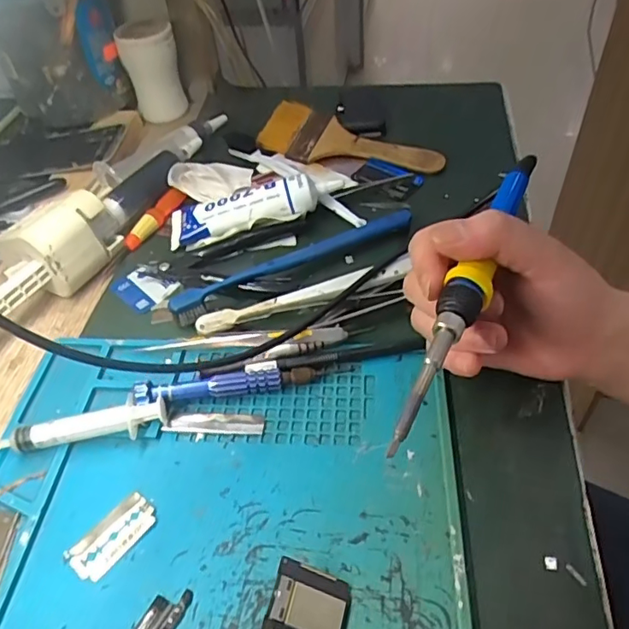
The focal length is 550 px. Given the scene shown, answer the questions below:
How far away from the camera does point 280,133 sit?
1.580 ft

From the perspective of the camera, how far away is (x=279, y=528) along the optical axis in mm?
265

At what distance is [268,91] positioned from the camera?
57.6 cm

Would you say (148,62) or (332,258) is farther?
(148,62)

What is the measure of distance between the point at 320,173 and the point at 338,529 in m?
0.298

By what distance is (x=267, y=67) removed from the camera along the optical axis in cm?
57.9

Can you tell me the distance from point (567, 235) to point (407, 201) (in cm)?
86.3

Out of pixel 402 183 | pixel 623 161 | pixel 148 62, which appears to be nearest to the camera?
pixel 402 183

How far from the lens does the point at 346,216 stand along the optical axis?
0.417m

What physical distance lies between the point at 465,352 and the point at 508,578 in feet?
0.333

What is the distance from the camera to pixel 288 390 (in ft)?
1.038

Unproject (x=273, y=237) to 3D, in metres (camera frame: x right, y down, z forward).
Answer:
(-0.030, -0.057, 0.407)

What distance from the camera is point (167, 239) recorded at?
421 mm

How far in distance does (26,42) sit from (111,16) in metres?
0.081

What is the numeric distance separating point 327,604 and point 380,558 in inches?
1.28

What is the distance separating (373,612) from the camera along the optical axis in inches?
9.35

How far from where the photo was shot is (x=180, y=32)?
52.6cm

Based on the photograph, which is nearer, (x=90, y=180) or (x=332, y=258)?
(x=332, y=258)

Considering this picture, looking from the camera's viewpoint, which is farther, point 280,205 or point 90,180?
point 90,180

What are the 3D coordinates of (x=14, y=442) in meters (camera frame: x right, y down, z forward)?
(-0.159, 0.068, 0.292)

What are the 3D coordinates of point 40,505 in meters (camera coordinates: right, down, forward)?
(-0.138, 0.096, 0.278)

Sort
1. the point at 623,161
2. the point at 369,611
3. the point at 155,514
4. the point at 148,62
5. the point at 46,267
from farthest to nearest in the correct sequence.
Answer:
the point at 623,161 → the point at 148,62 → the point at 46,267 → the point at 155,514 → the point at 369,611

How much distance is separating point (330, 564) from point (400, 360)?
122 millimetres
